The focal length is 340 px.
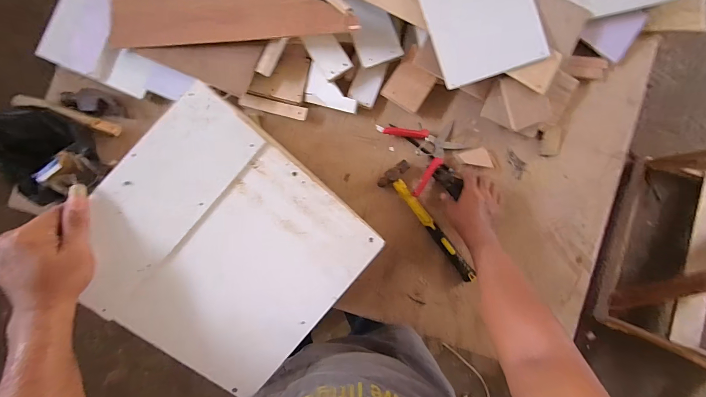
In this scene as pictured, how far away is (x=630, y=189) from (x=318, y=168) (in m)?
1.510

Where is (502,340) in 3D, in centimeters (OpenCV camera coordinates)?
(20.3, 19.3, 45.9)

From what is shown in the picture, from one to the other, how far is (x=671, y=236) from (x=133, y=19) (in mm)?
1982

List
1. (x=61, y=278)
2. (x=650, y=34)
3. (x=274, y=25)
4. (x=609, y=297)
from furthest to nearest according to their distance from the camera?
(x=609, y=297), (x=650, y=34), (x=274, y=25), (x=61, y=278)

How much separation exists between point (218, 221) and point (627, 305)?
1.673m

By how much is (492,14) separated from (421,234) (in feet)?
1.534

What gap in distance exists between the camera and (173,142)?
39.4 cm

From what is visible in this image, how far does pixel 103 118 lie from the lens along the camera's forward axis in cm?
70.7

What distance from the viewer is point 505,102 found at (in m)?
0.686

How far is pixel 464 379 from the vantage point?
1398 mm

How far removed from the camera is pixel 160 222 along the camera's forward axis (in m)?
0.402

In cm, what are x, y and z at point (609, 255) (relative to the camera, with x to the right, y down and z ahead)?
(111.7, 24.8, 146.6)

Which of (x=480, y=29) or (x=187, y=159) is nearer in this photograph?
(x=187, y=159)

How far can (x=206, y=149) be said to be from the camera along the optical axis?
404 mm

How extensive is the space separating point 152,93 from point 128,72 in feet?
0.197

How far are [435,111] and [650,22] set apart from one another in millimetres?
523

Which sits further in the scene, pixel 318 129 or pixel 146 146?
pixel 318 129

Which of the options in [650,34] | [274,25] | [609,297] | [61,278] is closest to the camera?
[61,278]

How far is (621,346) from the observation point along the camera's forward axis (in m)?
1.394

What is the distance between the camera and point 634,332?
130.2cm

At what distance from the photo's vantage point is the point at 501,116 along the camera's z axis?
0.699 metres

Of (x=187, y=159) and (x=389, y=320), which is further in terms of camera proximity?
(x=389, y=320)

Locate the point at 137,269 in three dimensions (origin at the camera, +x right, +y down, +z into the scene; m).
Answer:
(-0.256, 0.084, 0.399)
